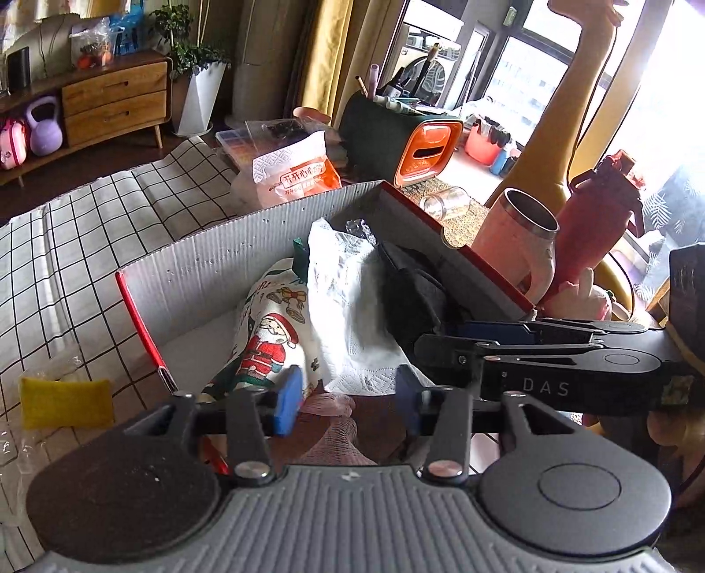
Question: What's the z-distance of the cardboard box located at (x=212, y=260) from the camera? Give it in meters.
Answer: 0.247 meters, roughly.

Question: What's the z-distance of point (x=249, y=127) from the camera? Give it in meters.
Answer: 0.480 meters, roughly.

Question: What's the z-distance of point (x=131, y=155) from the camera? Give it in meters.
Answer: 1.203 meters, roughly.

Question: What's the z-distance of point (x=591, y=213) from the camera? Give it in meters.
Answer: 0.349 meters, roughly.

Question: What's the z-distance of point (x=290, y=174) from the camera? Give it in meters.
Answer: 0.353 meters, roughly.

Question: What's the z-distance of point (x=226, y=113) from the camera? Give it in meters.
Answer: 1.555 meters, roughly.

